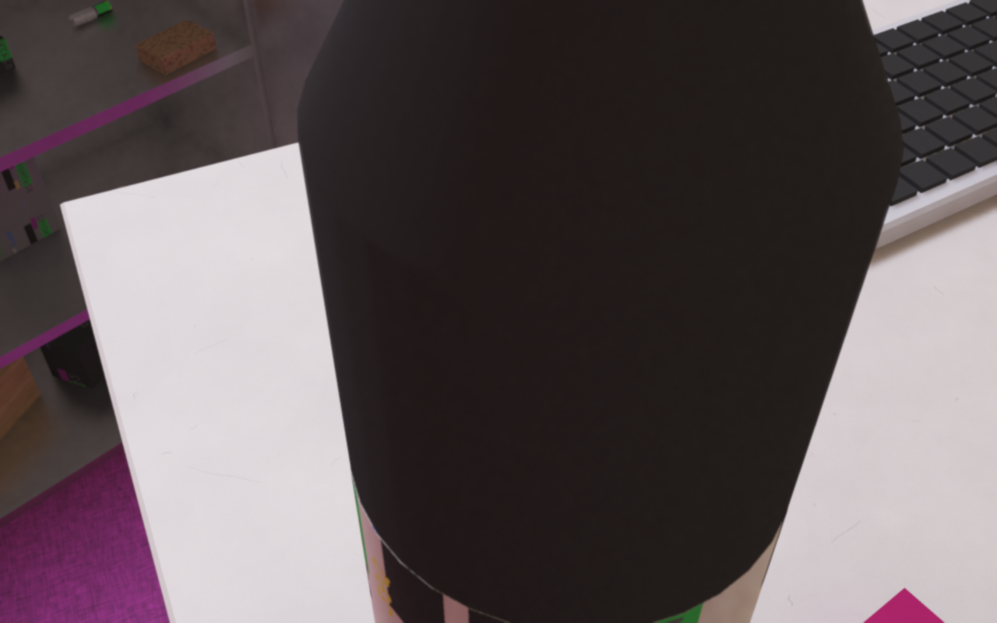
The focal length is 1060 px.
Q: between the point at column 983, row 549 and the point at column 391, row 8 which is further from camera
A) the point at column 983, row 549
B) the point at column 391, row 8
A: A
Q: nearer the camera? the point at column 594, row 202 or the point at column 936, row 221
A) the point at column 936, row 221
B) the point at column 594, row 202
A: B
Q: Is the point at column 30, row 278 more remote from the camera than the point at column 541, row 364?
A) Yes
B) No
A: A
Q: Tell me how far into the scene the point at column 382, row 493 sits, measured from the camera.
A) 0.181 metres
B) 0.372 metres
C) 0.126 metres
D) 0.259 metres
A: A
